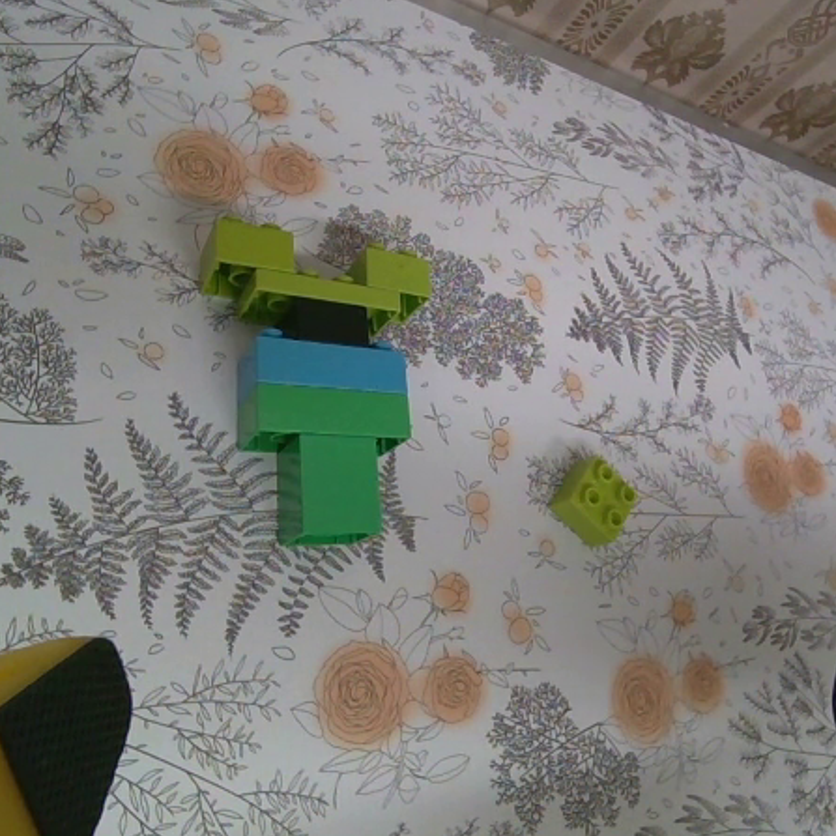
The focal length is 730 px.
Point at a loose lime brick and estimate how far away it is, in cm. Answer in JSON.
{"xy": [593, 498], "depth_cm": 35.4}
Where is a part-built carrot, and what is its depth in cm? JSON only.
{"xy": [320, 386], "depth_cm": 28.6}
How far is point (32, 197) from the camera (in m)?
0.287
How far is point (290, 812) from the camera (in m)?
0.263
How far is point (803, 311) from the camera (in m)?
0.535
